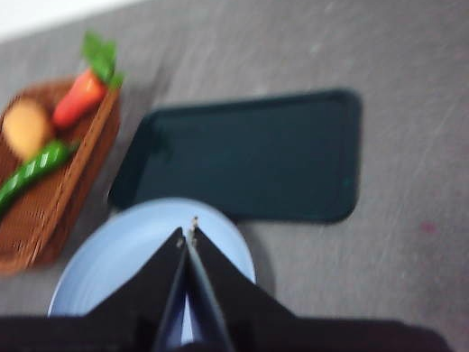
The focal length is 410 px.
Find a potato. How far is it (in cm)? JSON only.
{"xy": [27, 126], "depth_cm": 53.7}
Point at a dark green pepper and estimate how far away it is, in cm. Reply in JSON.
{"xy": [52, 156], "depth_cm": 52.4}
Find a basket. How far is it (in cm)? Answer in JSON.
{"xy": [67, 188], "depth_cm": 44.2}
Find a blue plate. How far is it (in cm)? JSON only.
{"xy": [123, 244], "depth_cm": 42.0}
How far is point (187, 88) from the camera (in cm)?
55.4
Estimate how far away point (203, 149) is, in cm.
46.5
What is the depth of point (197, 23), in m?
0.650
